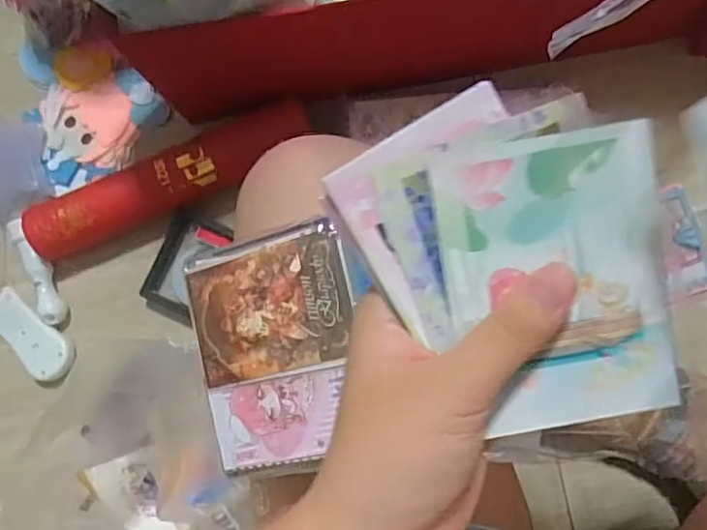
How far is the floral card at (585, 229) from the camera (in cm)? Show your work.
Edge pixels: (538, 136), (585, 423)
Real size ≈ 10.1 cm
Size in the image = sqrt((585 - 538)^2 + (423 - 136)^2) = 291 px
Focal length ≈ 610 px
Distance = focal length * real size / size in the image = 610 * 10.1 / 291 = 21.2 cm
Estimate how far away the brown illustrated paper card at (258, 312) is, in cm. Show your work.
Edge pixels: (192, 321), (349, 285)
Real size ≈ 8.9 cm
Size in the image = sqrt((349 - 192)^2 + (321 - 285)^2) = 161 px
Distance = focal length * real size / size in the image = 610 * 8.9 / 161 = 33.7 cm
